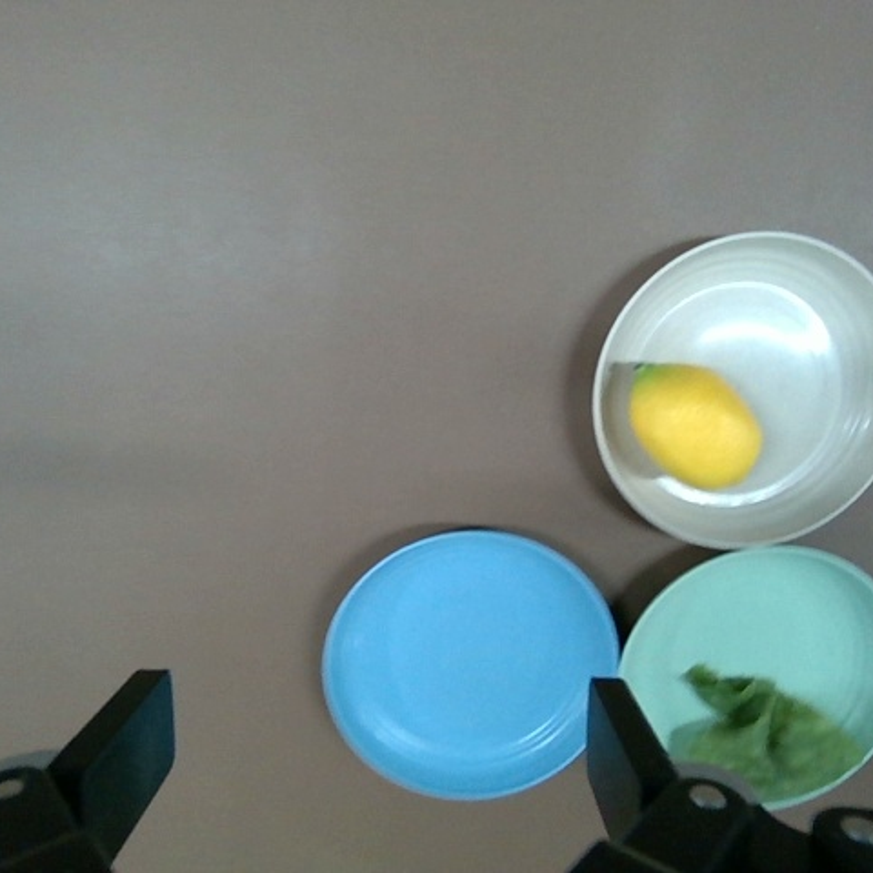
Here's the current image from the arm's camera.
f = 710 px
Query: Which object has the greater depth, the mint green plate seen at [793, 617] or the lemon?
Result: mint green plate
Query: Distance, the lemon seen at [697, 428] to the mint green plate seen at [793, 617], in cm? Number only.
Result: 18.3
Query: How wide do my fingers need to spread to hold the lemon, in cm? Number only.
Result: 7.2
